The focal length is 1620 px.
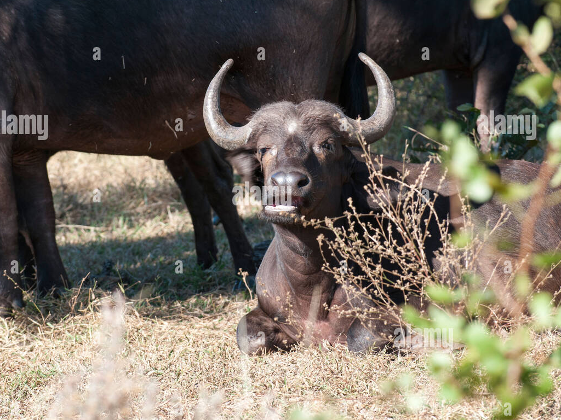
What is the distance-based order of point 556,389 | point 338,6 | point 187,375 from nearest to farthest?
point 556,389 → point 187,375 → point 338,6

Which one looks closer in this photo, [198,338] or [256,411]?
[256,411]

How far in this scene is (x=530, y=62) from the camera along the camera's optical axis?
16.6 metres

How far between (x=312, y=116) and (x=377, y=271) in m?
0.88

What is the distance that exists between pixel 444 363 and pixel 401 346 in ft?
17.6

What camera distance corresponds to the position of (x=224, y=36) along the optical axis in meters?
9.62

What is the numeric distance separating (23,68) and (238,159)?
7.11ft

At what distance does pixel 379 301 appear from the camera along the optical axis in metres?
8.62

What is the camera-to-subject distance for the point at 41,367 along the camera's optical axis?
28.6 ft

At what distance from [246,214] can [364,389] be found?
337 inches

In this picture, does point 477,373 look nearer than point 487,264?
Yes

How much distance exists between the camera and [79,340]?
943 cm

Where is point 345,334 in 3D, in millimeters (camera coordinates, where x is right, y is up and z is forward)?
(347, -661, 8562)

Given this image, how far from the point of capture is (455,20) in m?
12.8

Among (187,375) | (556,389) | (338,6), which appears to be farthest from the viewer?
(338,6)

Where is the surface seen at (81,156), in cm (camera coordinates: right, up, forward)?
(-250, 67, 2031)

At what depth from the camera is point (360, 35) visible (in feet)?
33.7

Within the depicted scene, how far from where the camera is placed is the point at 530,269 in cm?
875

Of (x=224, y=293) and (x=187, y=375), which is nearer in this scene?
(x=187, y=375)

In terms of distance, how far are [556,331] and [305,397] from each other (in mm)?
1546

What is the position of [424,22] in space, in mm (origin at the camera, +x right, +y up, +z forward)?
(1140, 1486, 12784)

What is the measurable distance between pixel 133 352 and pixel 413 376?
6.50 feet

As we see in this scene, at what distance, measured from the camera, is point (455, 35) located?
12.9 m
